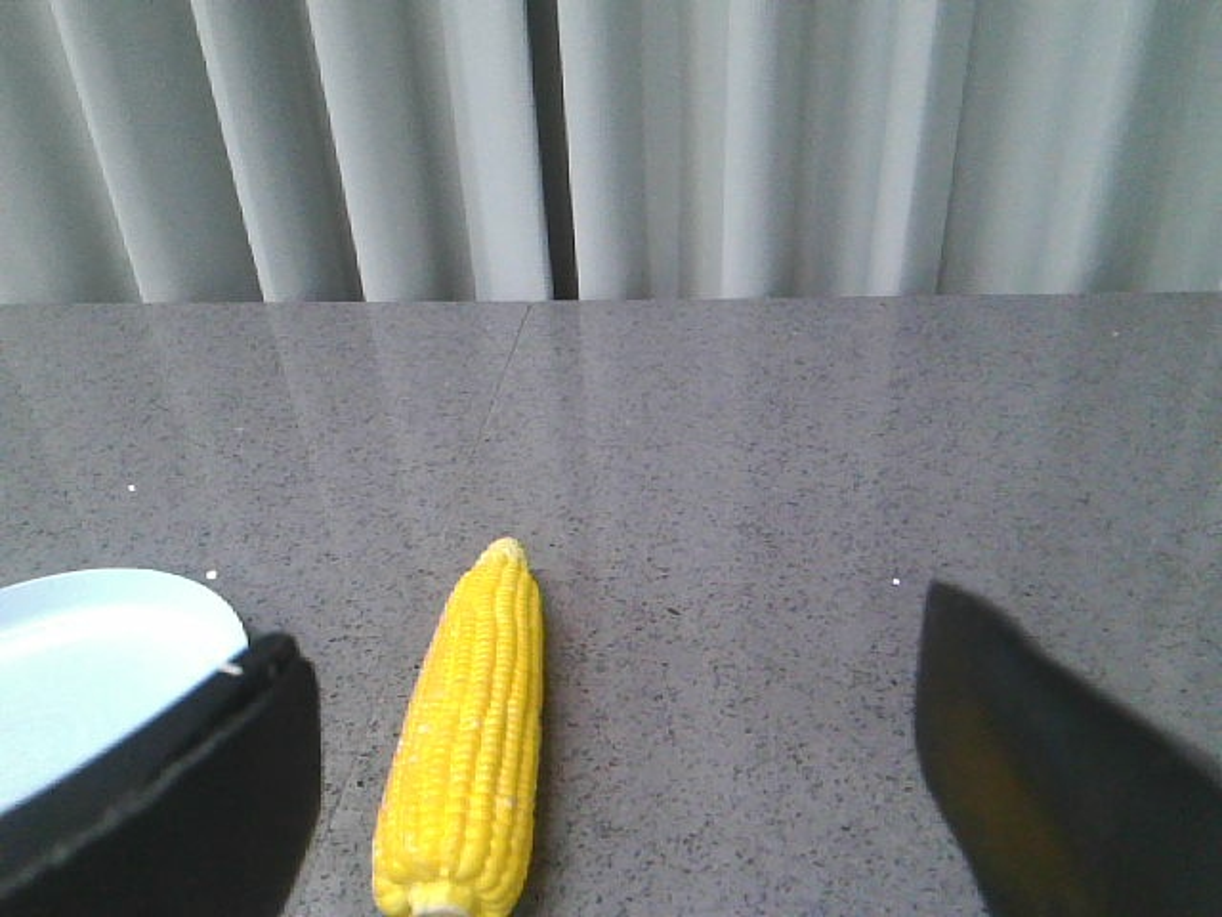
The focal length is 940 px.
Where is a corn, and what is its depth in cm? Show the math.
Location: (463, 736)
Edges: (402, 724), (543, 735)
Apparent size = √((543 - 402)² + (735 - 724)²) = 141 px
Real size ≈ 5.1 cm
Distance from the camera = focal length · real size / apparent size = 940 · 5.1 / 141 = 34.0 cm
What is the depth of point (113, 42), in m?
0.684
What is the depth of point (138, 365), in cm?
68.5
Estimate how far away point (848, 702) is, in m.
0.387
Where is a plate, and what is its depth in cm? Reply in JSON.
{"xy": [84, 667], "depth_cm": 41.7}
